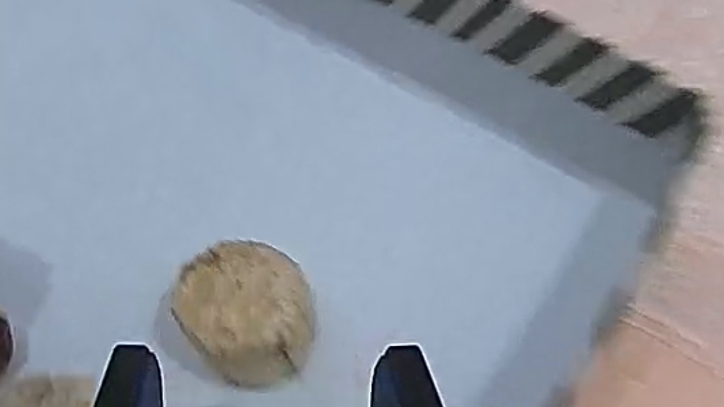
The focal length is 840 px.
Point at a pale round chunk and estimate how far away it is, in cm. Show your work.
Location: (242, 297)
Edge pixels: (205, 251), (296, 372)
Size in the image = √((296 - 205)² + (372 - 251)²) = 151 px
Physical size ≈ 3.1 cm
Distance from the camera = focal length · physical size / size in the image = 840 · 3.1 / 151 = 17.2 cm
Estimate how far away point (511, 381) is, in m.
0.162
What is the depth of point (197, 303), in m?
0.164
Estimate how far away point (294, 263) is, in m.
0.185
